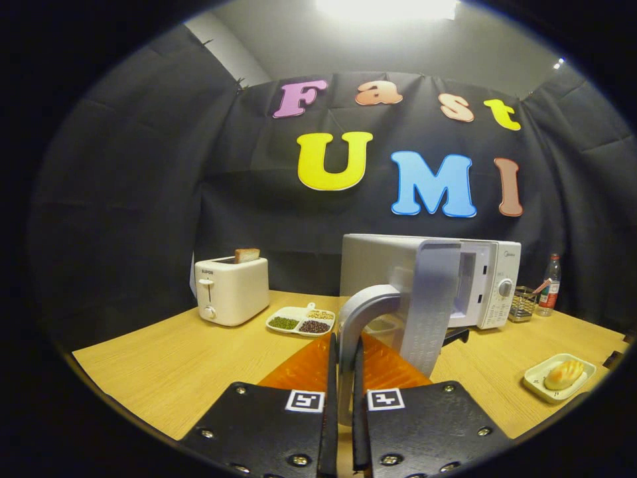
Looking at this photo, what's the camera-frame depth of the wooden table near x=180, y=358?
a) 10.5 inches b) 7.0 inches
a
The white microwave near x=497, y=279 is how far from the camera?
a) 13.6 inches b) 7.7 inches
a
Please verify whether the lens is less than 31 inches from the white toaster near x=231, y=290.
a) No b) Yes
b
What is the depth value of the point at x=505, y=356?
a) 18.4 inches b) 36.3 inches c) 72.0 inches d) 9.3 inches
d
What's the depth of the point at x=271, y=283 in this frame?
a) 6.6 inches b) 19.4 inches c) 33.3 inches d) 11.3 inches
c
